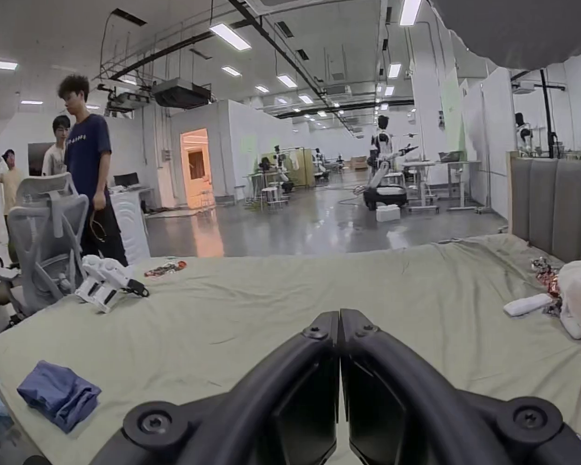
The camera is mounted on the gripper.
The distance between the lens and the spot at column 374, row 31 is 18.4 ft.
The depth of the spot at column 251, row 80 is 23.5 ft.
Between the spot at column 394, row 374 and the spot at column 434, row 191, the nearer to the camera turns out to be the spot at column 394, row 374.
The distance from the camera to the spot at column 266, row 114 is 24.1 ft.
From the lens, the spot at column 247, row 180 is about 24.2 ft away.
The spot at column 313, row 78 has a depth from the camera of 23.4 ft.
In the real scene, the spot at column 247, row 180 and the spot at column 266, row 114 are separated by 6.7 ft, point to point.
